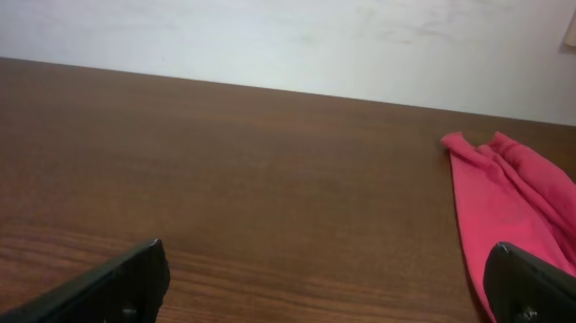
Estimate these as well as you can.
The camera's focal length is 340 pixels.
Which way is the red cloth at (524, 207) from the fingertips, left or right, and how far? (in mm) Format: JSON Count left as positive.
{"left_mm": -215}
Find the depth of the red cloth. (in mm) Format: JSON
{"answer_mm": 371}
